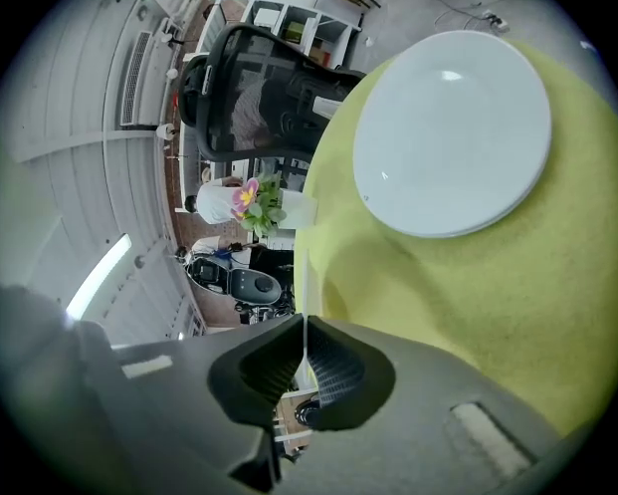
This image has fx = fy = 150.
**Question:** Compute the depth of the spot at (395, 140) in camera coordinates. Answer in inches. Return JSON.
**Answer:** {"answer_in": 3.6}

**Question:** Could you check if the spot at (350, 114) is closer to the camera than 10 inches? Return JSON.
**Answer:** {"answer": true}

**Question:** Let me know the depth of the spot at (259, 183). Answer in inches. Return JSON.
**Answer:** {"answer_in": 8.5}

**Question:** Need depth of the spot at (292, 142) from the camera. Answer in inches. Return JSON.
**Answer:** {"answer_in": 20.6}

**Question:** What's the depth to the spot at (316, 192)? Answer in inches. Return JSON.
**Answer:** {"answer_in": 10.9}

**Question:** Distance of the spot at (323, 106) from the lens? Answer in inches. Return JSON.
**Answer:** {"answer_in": 15.9}

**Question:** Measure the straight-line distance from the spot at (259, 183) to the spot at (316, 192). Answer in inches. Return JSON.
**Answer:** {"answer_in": 4.3}

